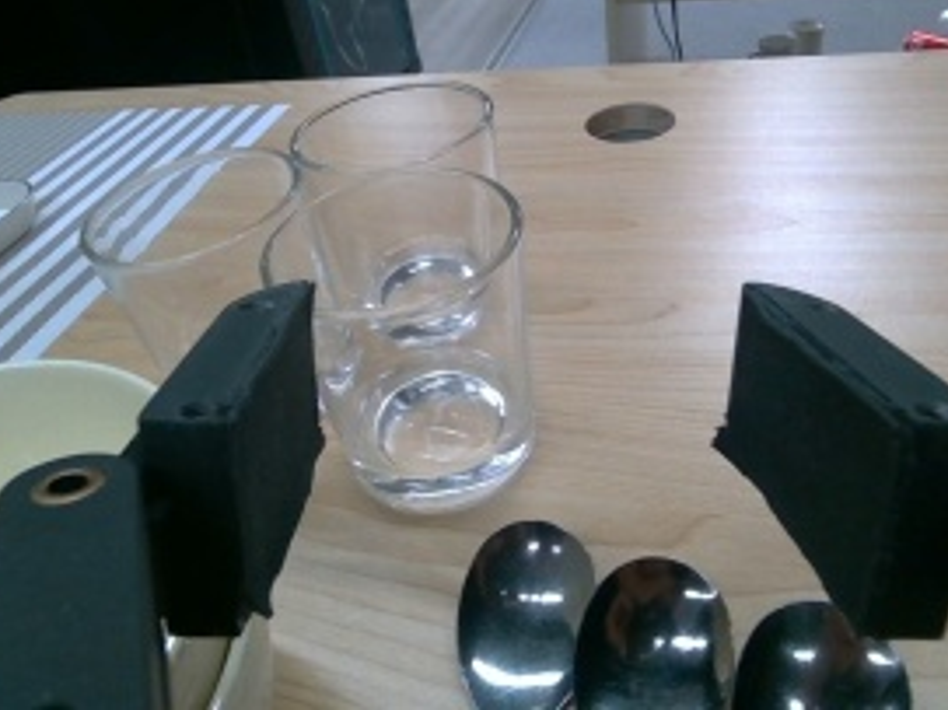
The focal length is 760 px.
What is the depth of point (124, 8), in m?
1.342
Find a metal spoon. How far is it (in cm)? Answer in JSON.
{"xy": [823, 666], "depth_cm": 15.9}
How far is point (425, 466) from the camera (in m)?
0.226
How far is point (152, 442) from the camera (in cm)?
7.1
